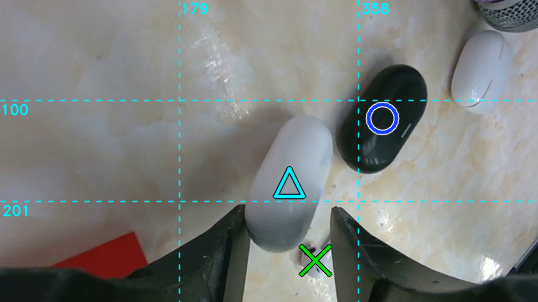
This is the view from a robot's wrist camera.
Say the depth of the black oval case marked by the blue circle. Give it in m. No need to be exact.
About 0.17 meters.
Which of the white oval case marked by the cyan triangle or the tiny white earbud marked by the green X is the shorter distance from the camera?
The white oval case, it seems.
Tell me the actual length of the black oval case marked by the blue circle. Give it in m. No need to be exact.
Somewhere around 0.07 meters.
